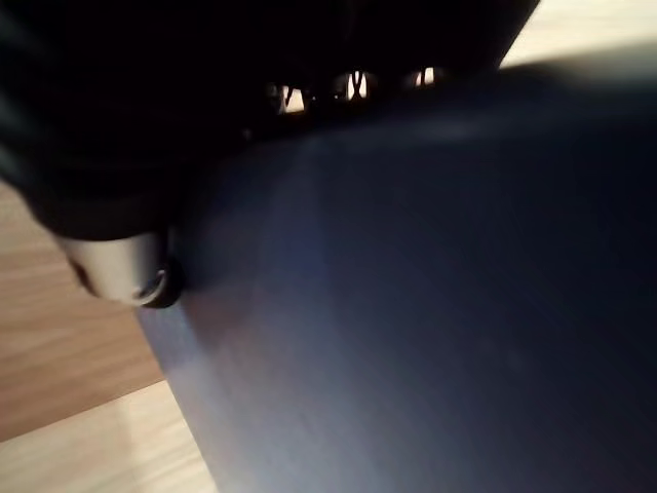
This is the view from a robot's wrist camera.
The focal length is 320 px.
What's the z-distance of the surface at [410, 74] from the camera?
0.072 m
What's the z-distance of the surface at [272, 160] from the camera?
0.068 m
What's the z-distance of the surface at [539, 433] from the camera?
0.061 m
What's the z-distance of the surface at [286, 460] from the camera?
0.122 m
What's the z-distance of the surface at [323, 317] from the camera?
0.072 m
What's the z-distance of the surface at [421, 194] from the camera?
0.051 m
